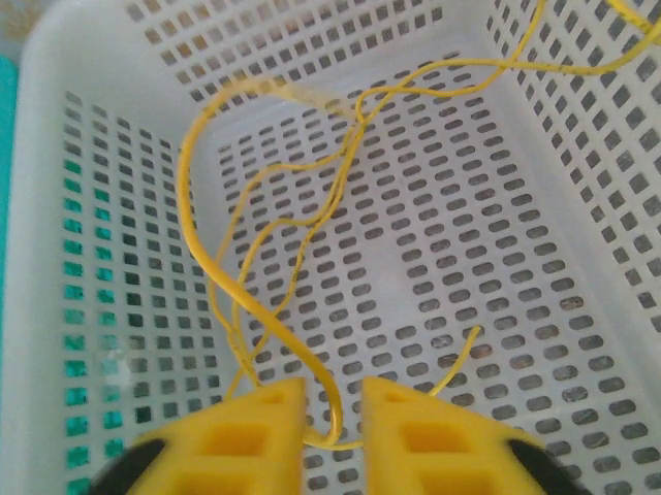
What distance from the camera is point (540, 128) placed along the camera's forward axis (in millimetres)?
207

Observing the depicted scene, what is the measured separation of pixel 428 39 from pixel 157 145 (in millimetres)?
178

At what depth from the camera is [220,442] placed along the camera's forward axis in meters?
0.07

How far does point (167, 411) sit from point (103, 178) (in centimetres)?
11.7

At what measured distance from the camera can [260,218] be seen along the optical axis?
0.818 ft

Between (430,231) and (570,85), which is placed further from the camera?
(430,231)

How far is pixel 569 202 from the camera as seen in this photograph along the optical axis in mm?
196

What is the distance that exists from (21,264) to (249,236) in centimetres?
11.6

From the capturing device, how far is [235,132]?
275mm

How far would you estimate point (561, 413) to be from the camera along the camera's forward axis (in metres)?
0.18

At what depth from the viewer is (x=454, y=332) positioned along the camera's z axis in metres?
0.20

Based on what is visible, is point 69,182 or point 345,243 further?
point 345,243

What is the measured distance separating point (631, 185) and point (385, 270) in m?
0.12

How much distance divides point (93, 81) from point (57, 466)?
0.18m

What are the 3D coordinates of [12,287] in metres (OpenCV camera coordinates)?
(-0.123, 0.016, 0.153)

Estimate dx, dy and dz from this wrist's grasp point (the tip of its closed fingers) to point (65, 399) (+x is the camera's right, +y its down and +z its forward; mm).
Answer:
(-98, 21, 52)

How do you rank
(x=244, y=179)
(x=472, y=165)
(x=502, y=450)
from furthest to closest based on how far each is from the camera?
(x=244, y=179), (x=472, y=165), (x=502, y=450)

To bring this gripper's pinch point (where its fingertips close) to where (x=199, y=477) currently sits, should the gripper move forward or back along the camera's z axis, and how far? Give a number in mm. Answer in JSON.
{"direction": "back", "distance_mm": 35}

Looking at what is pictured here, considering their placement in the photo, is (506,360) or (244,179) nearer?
(506,360)

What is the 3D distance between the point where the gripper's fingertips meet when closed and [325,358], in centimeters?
12.4

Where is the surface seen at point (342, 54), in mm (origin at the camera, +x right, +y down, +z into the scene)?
(5, -119, 251)

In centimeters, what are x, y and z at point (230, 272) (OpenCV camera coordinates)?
(-6.3, 1.7, 24.4)

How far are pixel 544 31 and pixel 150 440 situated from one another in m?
0.22

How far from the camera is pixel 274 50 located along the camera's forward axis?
0.791 feet

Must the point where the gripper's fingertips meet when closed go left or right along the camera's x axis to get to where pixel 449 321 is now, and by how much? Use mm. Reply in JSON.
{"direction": "right", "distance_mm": 57}

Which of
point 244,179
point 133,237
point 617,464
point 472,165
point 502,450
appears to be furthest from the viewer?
point 244,179

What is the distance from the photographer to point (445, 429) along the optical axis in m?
0.07
